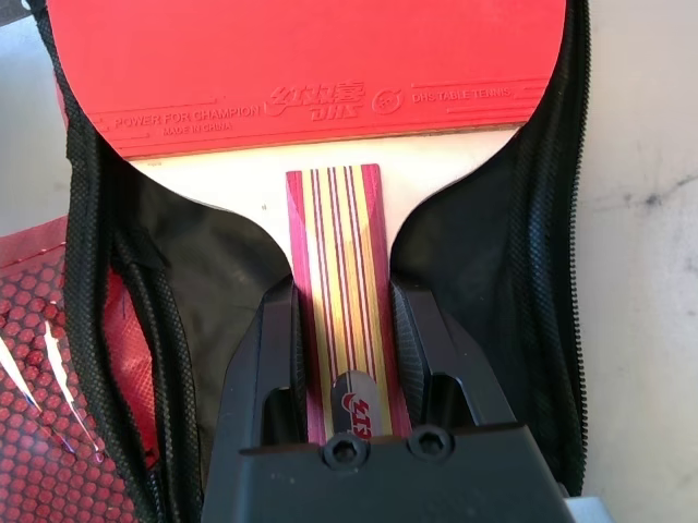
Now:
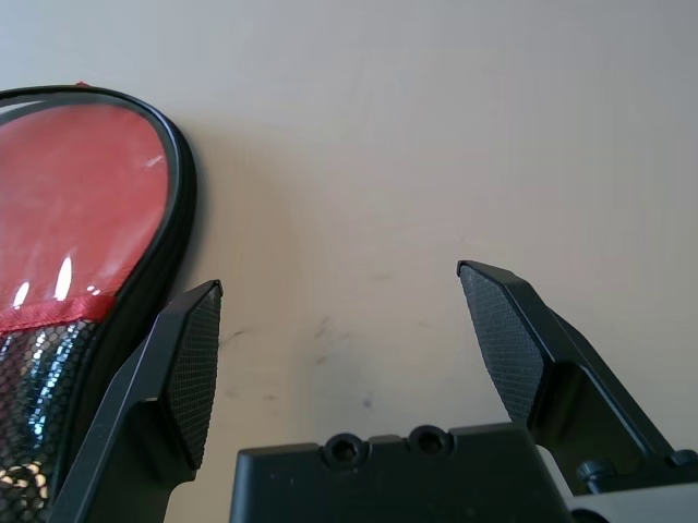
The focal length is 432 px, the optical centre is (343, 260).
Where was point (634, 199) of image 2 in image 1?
out of view
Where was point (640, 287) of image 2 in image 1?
out of view
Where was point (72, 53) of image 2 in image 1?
out of view
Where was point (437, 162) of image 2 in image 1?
out of view
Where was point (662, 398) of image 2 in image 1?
out of view
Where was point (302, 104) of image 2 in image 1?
out of view
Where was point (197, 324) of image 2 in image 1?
on the gripper
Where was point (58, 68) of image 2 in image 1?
out of view
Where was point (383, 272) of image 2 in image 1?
out of view
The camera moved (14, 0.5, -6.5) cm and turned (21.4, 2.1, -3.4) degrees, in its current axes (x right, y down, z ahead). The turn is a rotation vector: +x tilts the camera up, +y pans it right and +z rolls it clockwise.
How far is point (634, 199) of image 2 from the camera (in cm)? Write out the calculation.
Same point in image 1: out of view, so can't triangulate
Estimated depth: about 21.0 cm
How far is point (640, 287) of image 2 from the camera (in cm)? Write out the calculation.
Same point in image 1: out of view, so can't triangulate
Estimated depth: about 19.1 cm
